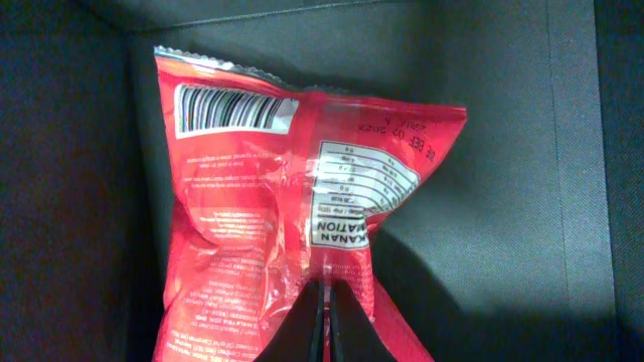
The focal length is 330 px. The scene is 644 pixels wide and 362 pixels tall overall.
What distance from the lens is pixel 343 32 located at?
13.3 centimetres

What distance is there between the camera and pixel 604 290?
13.6 cm

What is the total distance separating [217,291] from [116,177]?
0.056m

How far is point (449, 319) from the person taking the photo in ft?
0.448

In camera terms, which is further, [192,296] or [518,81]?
[518,81]

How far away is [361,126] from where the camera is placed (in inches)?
3.79

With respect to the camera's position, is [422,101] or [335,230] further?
[422,101]

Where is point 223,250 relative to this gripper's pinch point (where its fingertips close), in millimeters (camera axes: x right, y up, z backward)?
(-31, 12, -8)

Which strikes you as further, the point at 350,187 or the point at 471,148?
the point at 471,148

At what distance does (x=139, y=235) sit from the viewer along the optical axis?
12.5 cm

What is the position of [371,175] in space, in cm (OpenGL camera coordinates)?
(1.4, 0.2, -9.3)

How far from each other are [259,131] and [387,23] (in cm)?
7.5

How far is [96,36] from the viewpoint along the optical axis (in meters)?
0.112

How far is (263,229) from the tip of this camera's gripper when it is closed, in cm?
2.6

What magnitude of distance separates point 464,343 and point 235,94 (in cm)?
13.4

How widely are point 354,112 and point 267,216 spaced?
4.1 centimetres

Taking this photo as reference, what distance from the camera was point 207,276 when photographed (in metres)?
0.102

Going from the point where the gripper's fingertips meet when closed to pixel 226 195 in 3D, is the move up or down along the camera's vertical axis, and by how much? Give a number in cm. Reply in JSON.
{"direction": "up", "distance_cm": 2.9}

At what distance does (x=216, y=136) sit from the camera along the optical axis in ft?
0.328

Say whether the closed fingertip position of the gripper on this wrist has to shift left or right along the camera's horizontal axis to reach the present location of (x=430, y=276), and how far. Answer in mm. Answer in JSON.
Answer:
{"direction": "right", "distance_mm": 45}

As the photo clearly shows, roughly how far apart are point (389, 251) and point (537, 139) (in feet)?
0.252

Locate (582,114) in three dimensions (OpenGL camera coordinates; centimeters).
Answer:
(10.6, 2.8, -13.3)

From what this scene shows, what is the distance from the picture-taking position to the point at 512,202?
0.135 metres

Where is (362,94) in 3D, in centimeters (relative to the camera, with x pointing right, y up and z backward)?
(1.6, 3.6, -13.3)

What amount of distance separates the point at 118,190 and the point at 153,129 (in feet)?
0.099
